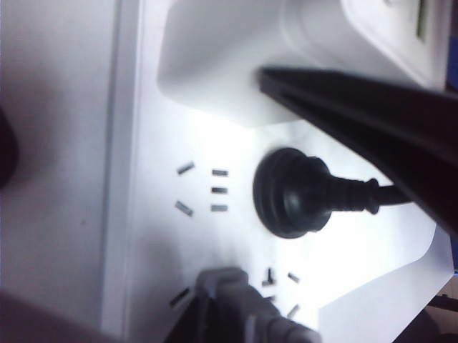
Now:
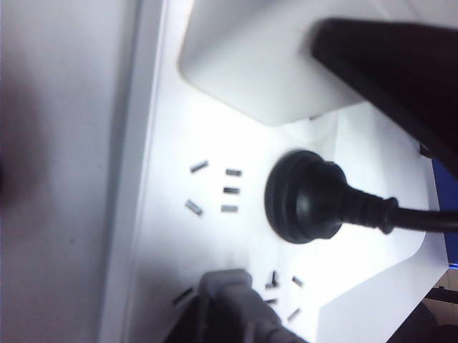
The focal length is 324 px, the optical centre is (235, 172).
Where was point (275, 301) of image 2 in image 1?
[273, 298]
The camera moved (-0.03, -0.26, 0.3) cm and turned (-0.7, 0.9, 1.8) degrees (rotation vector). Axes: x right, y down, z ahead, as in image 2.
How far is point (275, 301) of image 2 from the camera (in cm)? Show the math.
Same point in image 1: (273, 298)
Lens distortion: small
Without the rotation = (273, 298) rotated by (0.7, -0.9, -1.8) degrees = (272, 292)
Parallax in y = 292 - 301 = -9 px, too small to triangulate
Depth: about 10.5 cm
